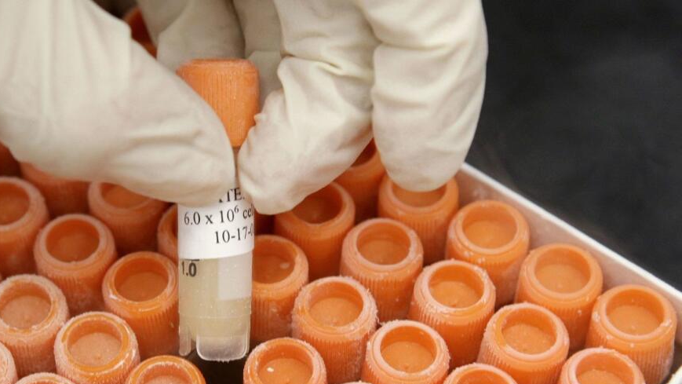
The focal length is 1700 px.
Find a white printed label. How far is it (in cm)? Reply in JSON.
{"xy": [216, 228], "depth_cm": 26.2}
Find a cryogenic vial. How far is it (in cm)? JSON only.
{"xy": [217, 229], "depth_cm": 26.2}
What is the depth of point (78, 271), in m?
0.28
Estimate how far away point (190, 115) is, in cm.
25.0
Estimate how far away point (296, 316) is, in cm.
27.1
